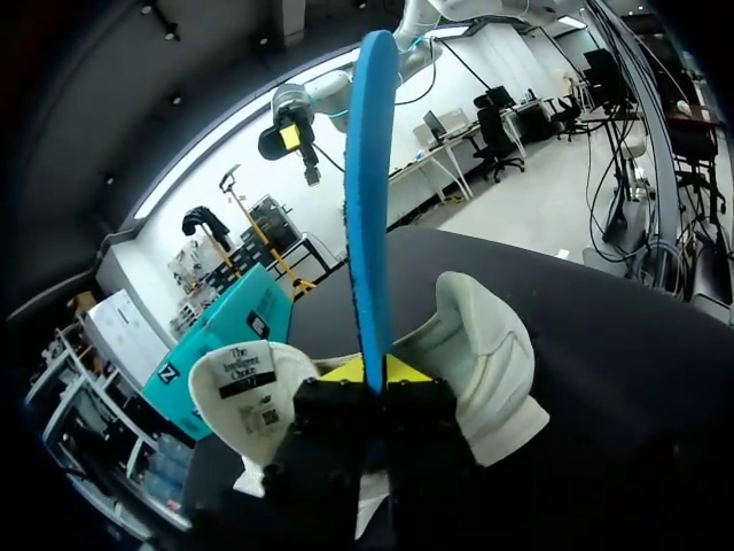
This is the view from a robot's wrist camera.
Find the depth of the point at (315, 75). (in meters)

Around 2.248 m

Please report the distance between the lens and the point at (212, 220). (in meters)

Around 2.120 m

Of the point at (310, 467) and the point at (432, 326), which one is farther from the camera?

The point at (432, 326)

